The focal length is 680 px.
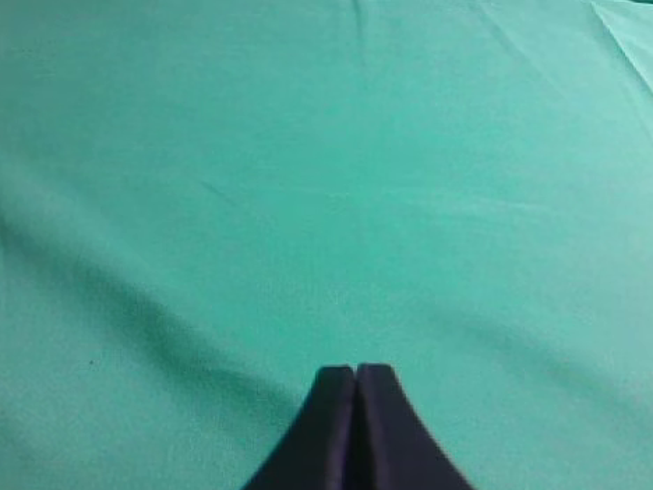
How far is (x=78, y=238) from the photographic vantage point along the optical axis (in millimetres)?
342

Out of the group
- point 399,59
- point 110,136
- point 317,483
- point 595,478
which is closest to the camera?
point 317,483

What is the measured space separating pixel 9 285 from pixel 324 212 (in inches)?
6.15

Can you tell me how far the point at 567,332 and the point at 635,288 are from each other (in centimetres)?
5.4

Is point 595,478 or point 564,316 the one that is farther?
point 564,316

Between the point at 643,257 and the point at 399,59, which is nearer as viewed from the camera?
the point at 643,257

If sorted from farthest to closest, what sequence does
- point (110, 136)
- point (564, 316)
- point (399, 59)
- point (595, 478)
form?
point (399, 59), point (110, 136), point (564, 316), point (595, 478)

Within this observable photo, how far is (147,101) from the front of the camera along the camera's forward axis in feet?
1.475

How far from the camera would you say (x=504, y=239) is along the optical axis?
360 millimetres

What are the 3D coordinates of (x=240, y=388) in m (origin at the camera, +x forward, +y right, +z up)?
(0.277, -0.034, -0.058)

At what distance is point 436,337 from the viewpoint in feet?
1.005

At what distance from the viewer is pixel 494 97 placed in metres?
0.475

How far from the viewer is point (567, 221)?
37.5 centimetres

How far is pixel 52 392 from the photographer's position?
0.274 metres

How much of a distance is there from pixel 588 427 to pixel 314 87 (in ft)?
0.965

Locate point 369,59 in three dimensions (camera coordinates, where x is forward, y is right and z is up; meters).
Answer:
(0.508, 0.032, 0.138)

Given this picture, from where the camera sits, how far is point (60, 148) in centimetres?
40.2

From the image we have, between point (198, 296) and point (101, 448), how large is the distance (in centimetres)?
8.3

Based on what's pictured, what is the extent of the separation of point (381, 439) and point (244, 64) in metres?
0.436

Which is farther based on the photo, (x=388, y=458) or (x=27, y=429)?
(x=27, y=429)

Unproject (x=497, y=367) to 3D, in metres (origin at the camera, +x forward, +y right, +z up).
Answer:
(0.295, 0.074, -0.053)

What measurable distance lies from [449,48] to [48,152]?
301mm

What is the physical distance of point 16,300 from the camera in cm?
30.9
